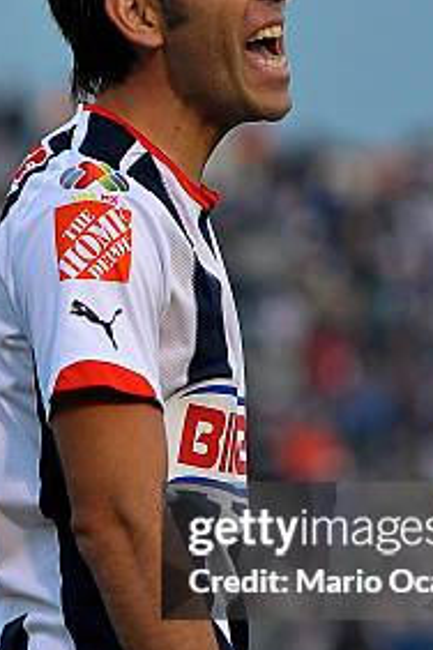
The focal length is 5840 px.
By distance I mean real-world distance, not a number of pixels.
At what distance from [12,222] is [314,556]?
1.68 feet

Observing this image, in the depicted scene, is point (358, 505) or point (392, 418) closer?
point (358, 505)

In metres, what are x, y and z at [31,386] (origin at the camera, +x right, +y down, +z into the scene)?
(-0.20, 0.07, 6.40)

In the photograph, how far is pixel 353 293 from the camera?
4702 centimetres

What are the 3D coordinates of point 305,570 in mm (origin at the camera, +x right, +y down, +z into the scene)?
(95, 262, 6234)

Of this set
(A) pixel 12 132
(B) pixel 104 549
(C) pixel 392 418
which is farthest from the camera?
(A) pixel 12 132

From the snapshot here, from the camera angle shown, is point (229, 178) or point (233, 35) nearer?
point (233, 35)

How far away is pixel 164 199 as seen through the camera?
257 inches

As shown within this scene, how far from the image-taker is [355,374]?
42.9 m

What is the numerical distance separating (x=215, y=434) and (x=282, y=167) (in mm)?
45039

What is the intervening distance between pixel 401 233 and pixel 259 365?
633 cm

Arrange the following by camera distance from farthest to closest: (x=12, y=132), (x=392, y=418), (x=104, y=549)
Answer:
(x=12, y=132)
(x=392, y=418)
(x=104, y=549)

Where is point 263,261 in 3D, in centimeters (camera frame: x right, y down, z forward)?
(38, -51, 4722)

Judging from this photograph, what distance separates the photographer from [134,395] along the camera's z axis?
6.02m

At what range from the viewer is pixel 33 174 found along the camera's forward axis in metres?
6.51

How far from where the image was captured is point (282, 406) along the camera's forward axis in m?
41.3

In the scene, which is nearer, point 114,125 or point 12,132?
point 114,125

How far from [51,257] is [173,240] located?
284mm

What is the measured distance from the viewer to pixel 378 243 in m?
48.9

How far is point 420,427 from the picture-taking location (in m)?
41.3

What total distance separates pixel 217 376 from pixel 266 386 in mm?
36218

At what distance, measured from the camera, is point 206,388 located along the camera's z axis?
652cm

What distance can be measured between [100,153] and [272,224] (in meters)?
42.4
